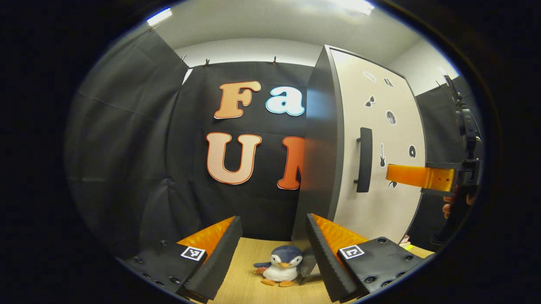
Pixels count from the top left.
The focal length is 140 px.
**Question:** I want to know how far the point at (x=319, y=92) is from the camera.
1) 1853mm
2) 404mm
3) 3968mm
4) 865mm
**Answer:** 2)

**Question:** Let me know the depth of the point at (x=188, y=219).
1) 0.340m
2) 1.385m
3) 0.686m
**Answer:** 3)

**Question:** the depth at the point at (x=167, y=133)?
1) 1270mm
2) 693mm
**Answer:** 2)

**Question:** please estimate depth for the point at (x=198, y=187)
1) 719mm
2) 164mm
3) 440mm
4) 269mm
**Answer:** 1)

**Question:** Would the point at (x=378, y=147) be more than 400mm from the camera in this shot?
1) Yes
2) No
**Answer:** 2)

